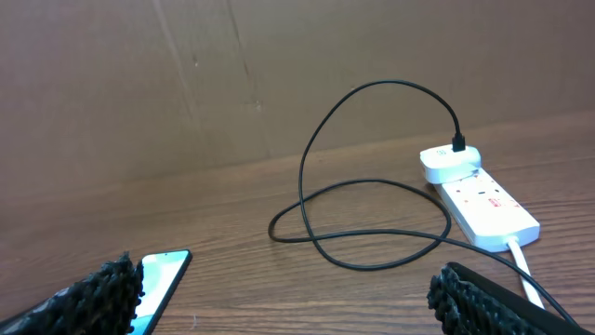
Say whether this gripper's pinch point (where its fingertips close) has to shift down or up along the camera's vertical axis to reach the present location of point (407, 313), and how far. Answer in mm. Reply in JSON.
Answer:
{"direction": "down", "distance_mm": 97}

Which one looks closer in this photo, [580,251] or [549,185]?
[580,251]

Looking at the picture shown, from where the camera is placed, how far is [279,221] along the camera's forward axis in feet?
1.452

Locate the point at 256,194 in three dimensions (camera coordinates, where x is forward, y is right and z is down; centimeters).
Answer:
(53.1, -6.8, 4.9)

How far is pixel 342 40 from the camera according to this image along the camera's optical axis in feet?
1.780

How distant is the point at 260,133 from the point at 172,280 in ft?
1.150

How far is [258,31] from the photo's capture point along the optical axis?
55.5 centimetres

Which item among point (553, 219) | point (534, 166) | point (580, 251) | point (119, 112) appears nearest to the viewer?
point (580, 251)

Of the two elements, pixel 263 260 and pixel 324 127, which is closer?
pixel 263 260

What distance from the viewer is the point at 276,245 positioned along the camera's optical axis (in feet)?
1.293

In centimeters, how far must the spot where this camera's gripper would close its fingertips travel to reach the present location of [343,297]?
23.1

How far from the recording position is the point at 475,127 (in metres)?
0.563

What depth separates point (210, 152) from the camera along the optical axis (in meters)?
0.671

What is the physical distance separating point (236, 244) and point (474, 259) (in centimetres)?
28.5

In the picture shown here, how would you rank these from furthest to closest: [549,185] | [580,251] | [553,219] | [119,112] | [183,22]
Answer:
[119,112], [183,22], [549,185], [553,219], [580,251]

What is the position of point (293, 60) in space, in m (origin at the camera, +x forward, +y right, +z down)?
(0.568, -0.003, -0.199)

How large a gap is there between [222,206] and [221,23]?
1.100ft

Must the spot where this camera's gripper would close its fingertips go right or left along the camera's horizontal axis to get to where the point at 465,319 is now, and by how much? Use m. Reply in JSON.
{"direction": "right", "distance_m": 0.048}

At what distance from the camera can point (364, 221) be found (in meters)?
0.398

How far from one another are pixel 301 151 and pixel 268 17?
26.4 cm

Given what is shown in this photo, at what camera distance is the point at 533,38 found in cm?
50.1

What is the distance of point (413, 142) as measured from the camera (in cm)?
56.7

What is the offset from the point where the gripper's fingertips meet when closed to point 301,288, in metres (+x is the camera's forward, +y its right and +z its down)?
(0.227, 0.008, 0.096)

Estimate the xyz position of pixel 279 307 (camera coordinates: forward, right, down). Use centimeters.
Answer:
(30.7, -1.6, 14.4)

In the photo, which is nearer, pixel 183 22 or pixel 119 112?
pixel 183 22

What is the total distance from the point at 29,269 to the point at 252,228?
1.228 feet

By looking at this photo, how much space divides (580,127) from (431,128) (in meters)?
0.219
